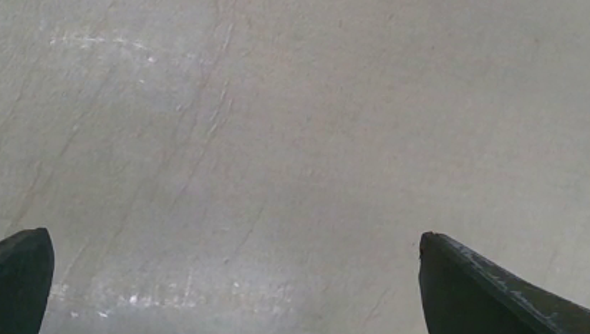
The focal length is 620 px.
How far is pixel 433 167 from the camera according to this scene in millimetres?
280

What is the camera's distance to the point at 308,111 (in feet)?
0.808

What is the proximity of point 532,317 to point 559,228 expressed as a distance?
0.823ft

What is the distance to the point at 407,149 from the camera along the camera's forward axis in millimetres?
272

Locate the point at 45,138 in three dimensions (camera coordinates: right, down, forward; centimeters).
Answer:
(-8.3, -1.0, 20.2)

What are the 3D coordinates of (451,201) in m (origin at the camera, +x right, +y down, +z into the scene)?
(0.071, 0.015, 0.287)

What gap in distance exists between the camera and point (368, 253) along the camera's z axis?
27.0 cm

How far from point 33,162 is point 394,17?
0.153 m

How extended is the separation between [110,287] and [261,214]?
63 millimetres

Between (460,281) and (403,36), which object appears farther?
(403,36)

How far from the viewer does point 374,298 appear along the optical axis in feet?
0.902

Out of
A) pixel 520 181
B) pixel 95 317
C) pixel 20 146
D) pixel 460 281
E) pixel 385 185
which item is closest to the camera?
pixel 460 281

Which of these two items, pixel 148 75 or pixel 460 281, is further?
pixel 148 75

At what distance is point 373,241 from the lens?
0.887ft

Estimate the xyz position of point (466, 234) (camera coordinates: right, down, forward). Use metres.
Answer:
(0.080, 0.031, 0.295)

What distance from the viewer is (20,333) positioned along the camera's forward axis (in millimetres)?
126

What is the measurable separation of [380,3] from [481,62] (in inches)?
2.41

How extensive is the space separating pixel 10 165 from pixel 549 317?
0.554 ft

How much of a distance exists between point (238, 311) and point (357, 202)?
0.219 ft

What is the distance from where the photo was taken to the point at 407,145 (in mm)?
271

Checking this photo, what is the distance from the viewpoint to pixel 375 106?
0.856 ft

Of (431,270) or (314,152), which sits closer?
(431,270)

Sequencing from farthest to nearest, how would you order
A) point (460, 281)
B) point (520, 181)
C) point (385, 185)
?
1. point (520, 181)
2. point (385, 185)
3. point (460, 281)
